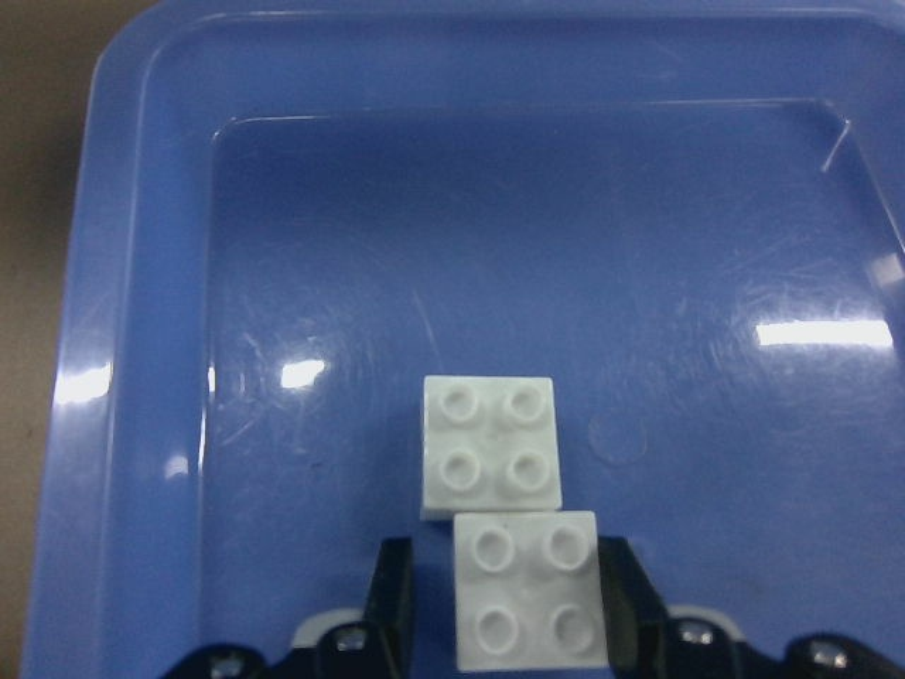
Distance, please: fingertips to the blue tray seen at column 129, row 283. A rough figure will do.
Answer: about 0.11 m
